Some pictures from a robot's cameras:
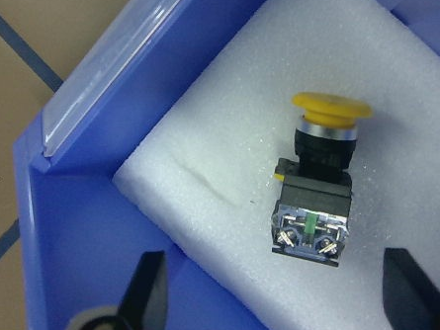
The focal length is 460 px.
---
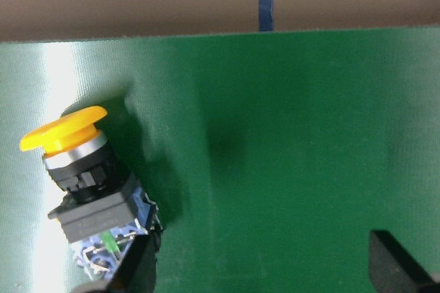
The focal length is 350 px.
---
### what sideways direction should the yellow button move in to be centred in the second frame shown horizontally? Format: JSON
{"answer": "right"}

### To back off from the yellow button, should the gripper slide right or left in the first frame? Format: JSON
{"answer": "left"}

